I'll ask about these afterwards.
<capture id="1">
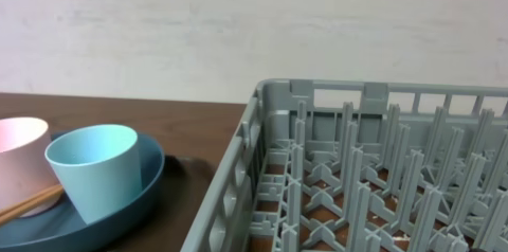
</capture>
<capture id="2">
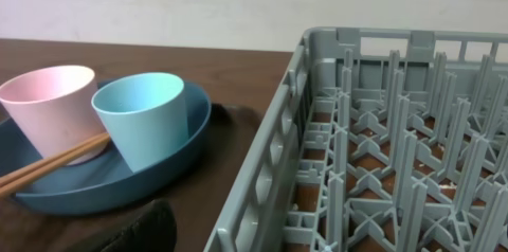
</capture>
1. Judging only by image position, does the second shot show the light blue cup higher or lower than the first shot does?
higher
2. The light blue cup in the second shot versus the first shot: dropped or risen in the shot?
risen
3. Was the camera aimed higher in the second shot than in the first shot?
no
